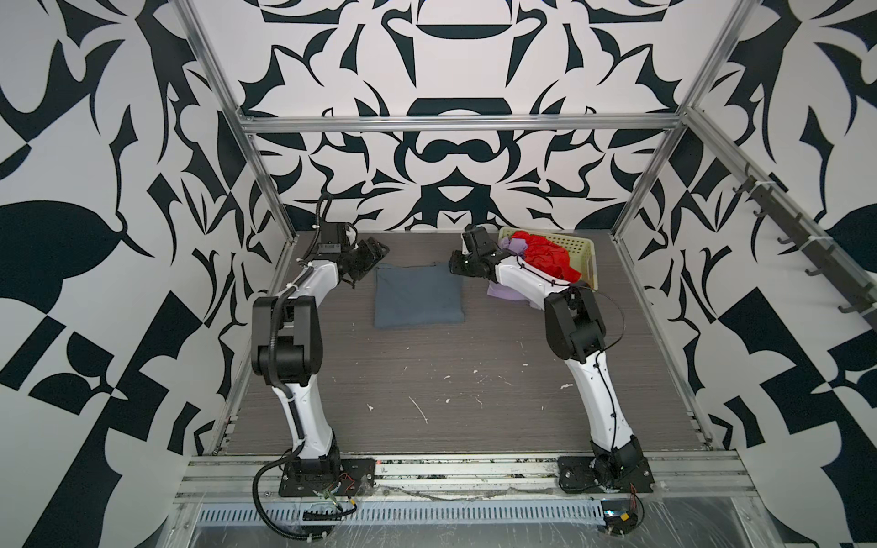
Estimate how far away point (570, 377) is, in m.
0.680
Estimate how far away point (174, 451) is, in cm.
73.4
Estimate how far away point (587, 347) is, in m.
0.649
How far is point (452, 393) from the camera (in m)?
0.875
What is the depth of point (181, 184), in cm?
76.2
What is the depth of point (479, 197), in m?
1.169
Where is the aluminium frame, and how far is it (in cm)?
(226, 476), 76.9 cm
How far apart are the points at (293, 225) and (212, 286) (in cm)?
44.5
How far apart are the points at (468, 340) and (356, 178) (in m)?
0.619
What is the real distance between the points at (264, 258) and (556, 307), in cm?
93.7
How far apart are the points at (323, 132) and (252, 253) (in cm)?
42.2
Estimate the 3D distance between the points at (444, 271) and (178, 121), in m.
0.751
